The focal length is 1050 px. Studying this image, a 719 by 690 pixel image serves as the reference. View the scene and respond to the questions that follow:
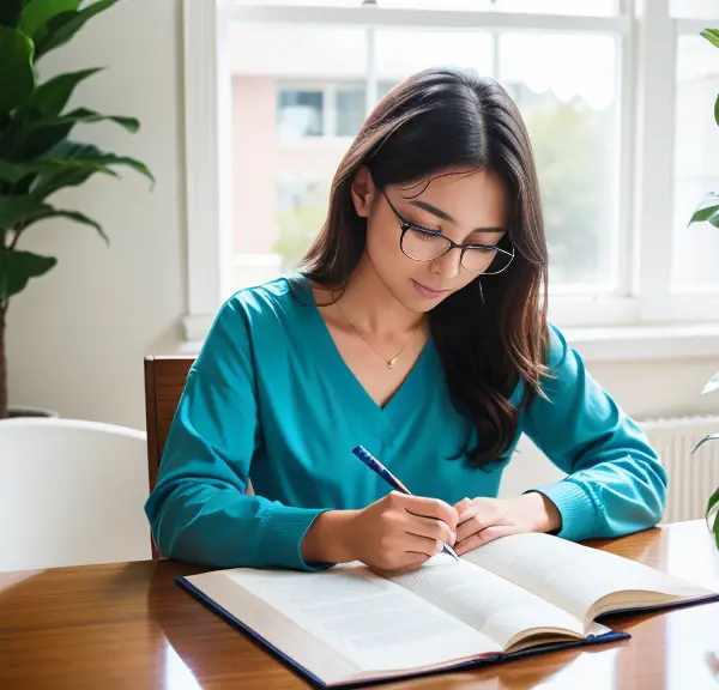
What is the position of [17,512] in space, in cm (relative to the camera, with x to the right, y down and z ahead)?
(-54, 26, 164)

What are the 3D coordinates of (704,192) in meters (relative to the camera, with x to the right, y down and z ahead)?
(0.98, -0.43, 2.97)

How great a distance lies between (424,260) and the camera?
4.50 feet

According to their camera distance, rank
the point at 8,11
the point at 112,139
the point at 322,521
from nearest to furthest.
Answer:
the point at 322,521
the point at 8,11
the point at 112,139

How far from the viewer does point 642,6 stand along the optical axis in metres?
2.80

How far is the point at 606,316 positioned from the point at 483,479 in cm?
151

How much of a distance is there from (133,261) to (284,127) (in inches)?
23.5

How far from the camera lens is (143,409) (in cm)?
253

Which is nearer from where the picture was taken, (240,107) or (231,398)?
(231,398)

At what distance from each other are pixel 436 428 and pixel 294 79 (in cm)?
154

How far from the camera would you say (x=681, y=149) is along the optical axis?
9.63 feet

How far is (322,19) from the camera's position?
2641mm

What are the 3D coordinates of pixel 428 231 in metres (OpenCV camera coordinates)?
(0.09, -0.15, 1.35)

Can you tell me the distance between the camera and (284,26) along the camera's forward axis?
266 cm

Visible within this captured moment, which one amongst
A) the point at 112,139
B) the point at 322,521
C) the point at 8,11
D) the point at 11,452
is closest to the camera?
the point at 322,521

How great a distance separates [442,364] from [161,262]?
1.17 m

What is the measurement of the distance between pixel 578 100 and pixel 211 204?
110cm

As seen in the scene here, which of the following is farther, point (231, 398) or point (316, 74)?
point (316, 74)

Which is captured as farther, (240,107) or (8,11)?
(240,107)

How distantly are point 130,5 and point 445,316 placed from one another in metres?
1.31

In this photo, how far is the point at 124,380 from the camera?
2.53 m

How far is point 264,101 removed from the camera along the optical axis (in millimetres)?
2828

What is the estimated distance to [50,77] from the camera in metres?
2.43
